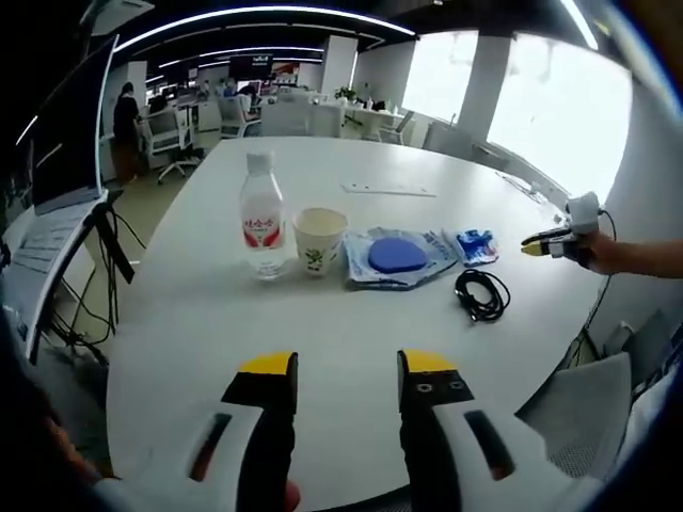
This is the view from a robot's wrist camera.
**Question:** what is distance of the blue disc @ [395, 257] to the camera
**Answer:** 36.6 cm

**Question:** what is distance of the point at [202, 241] to the camera
**Answer:** 33.9 cm

**Question:** what is distance of the paper cup @ [319, 239] to the camera
**Answer:** 28.0 cm

**Question:** what is distance of the point at [460, 140] to the camera
**Answer:** 192.7 cm

**Question:** what is distance of the blue flowered packet @ [477, 245] to the camera
**Answer:** 43.5 cm

**Question:** what is distance of the white table @ [352, 341] to the camera
**Answer:** 25.7 cm

